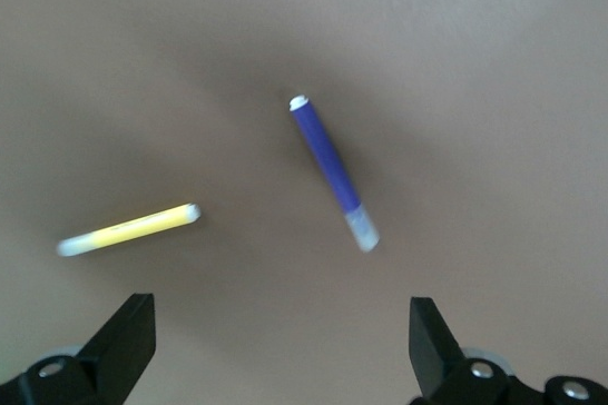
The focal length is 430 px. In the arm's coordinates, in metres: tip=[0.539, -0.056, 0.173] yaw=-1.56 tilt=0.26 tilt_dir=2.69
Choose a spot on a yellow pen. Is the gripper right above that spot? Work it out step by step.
Yellow pen: pixel (130, 230)
Spot straight below the gripper: (324, 150)
Offset right in the image ≈ -0.166 m
Offset up in the image ≈ -0.074 m
Image right, in the arm's axes = (cos(yaw), sin(yaw)) = (cos(-1.56), sin(-1.56)) = (0.011, -1.000)
Image up, in the arm's axes = (-sin(yaw), cos(yaw)) = (1.000, 0.011)
Move = offset right × image right + offset up × image up = -0.166 × (0.011, -1.000) + (-0.074) × (1.000, 0.011) = (-0.076, 0.165) m
Target = tip + move = (0.539, -0.056) + (-0.076, 0.165) = (0.463, 0.109) m
Distance to move = √((-0.076)² + 0.165²) = 0.182 m
Lined up (within 0.02 m)? 0.182 ≥ 0.02, so no
